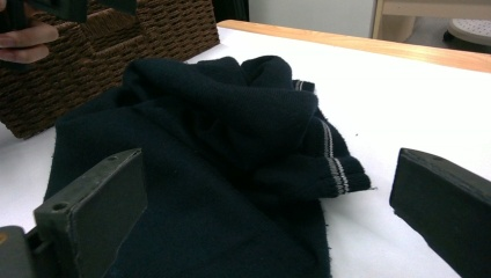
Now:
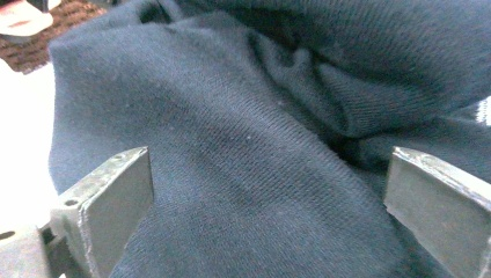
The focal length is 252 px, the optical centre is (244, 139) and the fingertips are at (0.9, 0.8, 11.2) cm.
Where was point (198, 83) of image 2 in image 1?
[147, 142]
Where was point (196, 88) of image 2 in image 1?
[146, 145]
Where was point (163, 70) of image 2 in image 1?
[128, 135]
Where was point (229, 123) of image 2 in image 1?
[165, 164]
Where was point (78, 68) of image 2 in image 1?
[74, 136]
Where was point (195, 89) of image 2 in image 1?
[145, 145]
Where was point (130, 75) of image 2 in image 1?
[107, 139]
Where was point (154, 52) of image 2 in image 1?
[123, 124]
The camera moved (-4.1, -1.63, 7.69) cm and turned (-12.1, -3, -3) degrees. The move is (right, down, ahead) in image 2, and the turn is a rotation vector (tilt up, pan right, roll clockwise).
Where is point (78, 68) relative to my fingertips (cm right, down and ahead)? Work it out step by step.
Same point in image 1: (74, 136)
Lens distortion: small, but there's too little parallax to triangulate reliably
Depth: about 15.8 cm
Right of the camera = (x - centre x) * depth / focal length = (78 - 244) * 15.8 / 252 = -10.4 cm
Down from the camera = (y - centre y) * depth / focal length = (68 - 139) * 15.8 / 252 = -4.5 cm
From the fingertips = (right, down, depth) - fingertips = (-10.4, -4.5, 15.8) - (0.9, 0.8, 11.2) = (-11.3, -5.3, 4.6) cm
Is that point where the fingertips would close? no
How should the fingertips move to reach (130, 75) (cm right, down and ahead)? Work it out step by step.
Same point in image 1: (107, 139)
Lens distortion: small
With the camera's turn undone = (107, 139) rotated by (12.1, 3, 3) degrees = (122, 79)
Parallax in x = 122 - 130 = -8 px, too small to triangulate
Depth: about 14.3 cm
Right of the camera = (x - centre x) * depth / focal length = (130 - 244) * 14.3 / 252 = -6.5 cm
Down from the camera = (y - centre y) * depth / focal length = (75 - 139) * 14.3 / 252 = -3.6 cm
From the fingertips = (right, down, depth) - fingertips = (-6.5, -3.6, 14.3) - (0.9, 0.8, 11.2) = (-7.4, -4.4, 3.1) cm
Is that point where the fingertips would close? no
